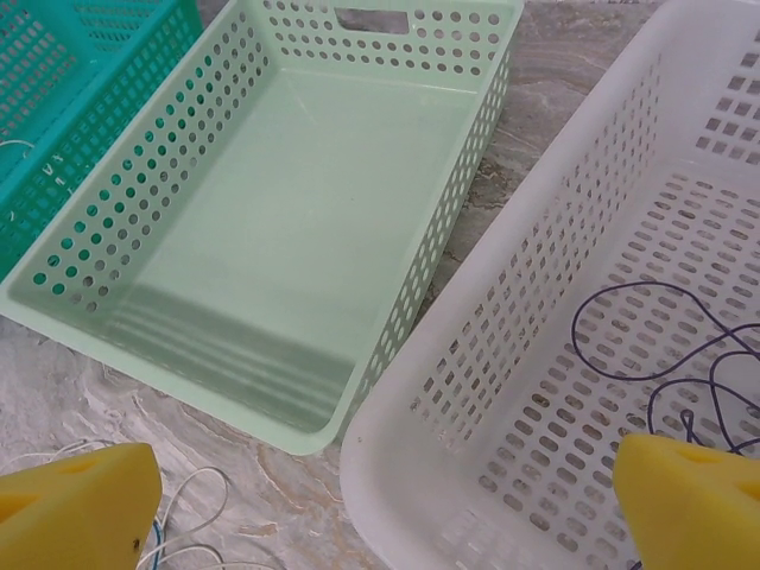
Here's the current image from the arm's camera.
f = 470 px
the white basket near 481,444 offset from gripper (L/R) = 57 mm to the right
distance camera to the white basket near 481,444 = 267 mm
the pale green basket near 241,260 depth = 370 mm
